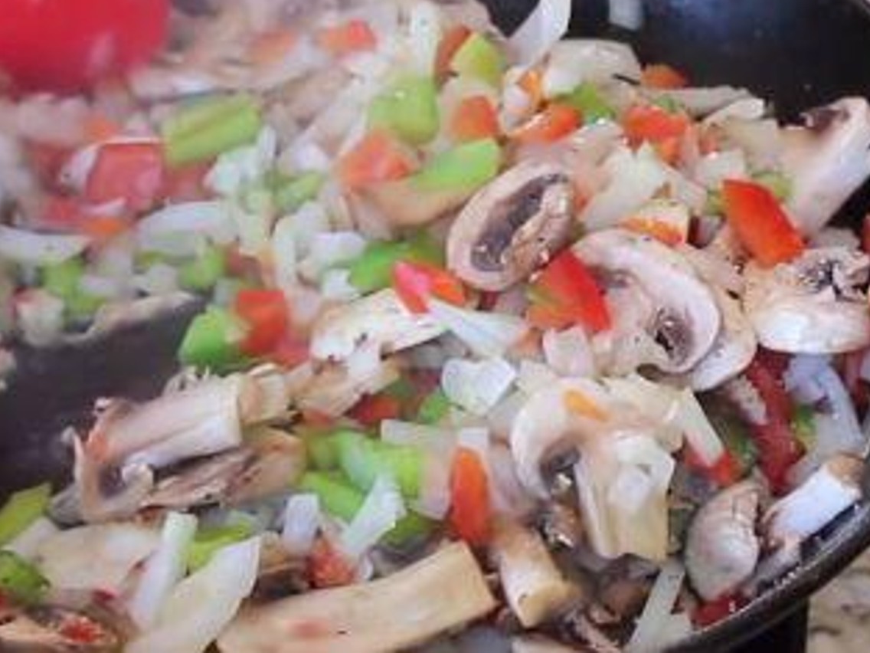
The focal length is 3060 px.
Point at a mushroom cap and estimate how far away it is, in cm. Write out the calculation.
Location: (663, 289)
Endpoints: (603, 230), (711, 348)
Size in the image = √((711 − 603)² + (348 − 230)²) = 160 px
Real size ≈ 3.6 cm
Depth = focal length × real size / size in the image = 3060 × 3.6 / 160 = 68.8 cm
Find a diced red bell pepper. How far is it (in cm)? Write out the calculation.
Location: (775, 422)
Endpoints: (766, 351), (782, 492)
Size in the image = √((782 − 766)² + (492 − 351)²) = 142 px
Real size ≈ 3.3 cm
Depth = focal length × real size / size in the image = 3060 × 3.3 / 142 = 71.1 cm
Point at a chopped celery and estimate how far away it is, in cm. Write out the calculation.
Location: (210, 129)
Endpoints: (166, 146), (259, 109)
Size in the image = √((259 − 166)² + (146 − 109)²) = 100 px
Real size ≈ 2.6 cm
Depth = focal length × real size / size in the image = 3060 × 2.6 / 100 = 79.6 cm
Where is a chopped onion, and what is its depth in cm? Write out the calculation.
Location: (161, 569)
Endpoints: (137, 625), (188, 513)
Size in the image = √((188 − 137)² + (625 − 513)²) = 123 px
Real size ≈ 2.7 cm
Depth = focal length × real size / size in the image = 3060 × 2.7 / 123 = 67.2 cm
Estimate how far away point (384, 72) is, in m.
0.79
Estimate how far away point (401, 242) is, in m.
0.75
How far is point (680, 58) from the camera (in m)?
0.81
